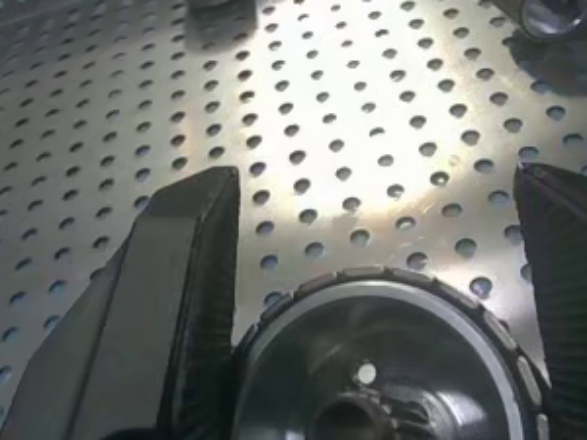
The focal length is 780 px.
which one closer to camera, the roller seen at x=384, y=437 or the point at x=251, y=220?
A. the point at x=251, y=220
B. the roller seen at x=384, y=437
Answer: B
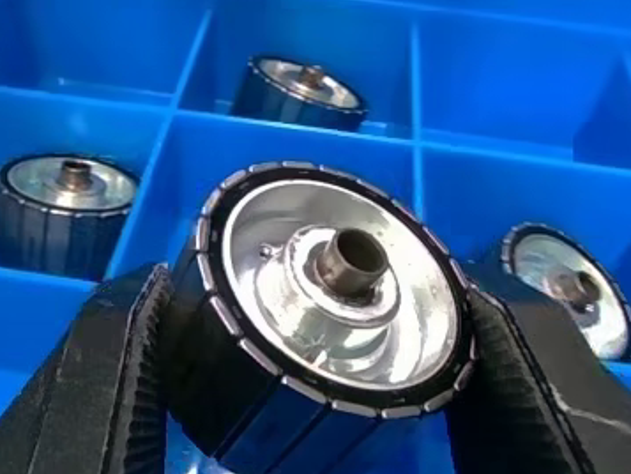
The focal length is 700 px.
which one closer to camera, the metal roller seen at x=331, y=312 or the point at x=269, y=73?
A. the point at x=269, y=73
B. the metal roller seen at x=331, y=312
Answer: B
